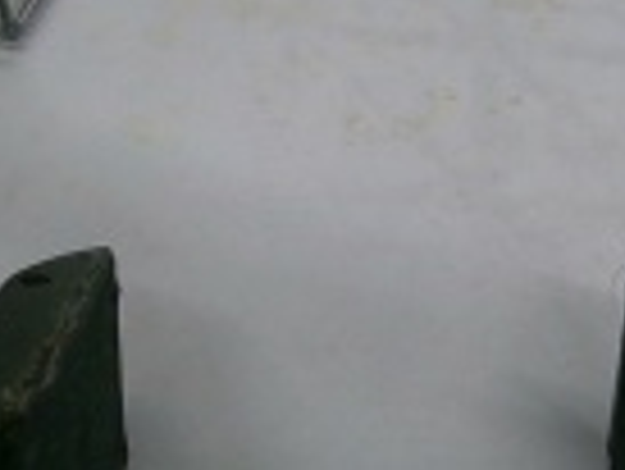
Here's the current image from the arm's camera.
Query: Tell me the distance from the camera to the spot at pixel (52,385). Report lengths in meters. No need to be exact. Answer in JSON.
Result: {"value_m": 0.07}
Query: How far from the camera would you say the spot at pixel (143,34) is, in meters? No need to be exact. Answer in JSON.
Result: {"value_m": 0.14}
Query: How far is the spot at pixel (335,152) to the spot at pixel (234,339), in meters? No need to be exact. Answer in JSON.
Result: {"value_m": 0.03}
Query: What's the depth of the spot at pixel (244,180) in this frame, in meters? No need to be exact. Answer in JSON.
Result: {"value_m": 0.13}
Query: Distance of the spot at pixel (499,458) from the lens, in meters? No need to be exact. Answer in JSON.
Result: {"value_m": 0.11}
Query: Using depth, how far is the spot at pixel (52,385) from the spot at pixel (143,34), in meters? No need to be exact. Answer in JSON.
Result: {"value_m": 0.08}
